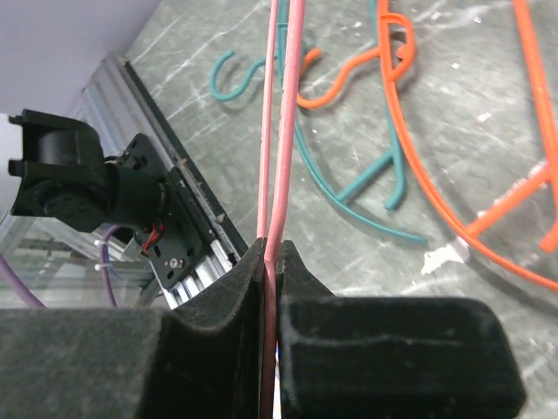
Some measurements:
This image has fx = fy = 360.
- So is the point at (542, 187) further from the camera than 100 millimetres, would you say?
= Yes
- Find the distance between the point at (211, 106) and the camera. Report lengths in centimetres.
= 40.4
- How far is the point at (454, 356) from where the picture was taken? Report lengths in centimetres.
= 3.0
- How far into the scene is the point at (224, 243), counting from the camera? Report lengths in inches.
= 14.0
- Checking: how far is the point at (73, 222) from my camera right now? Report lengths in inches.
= 12.7
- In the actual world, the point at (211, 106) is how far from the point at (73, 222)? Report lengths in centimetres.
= 18.5
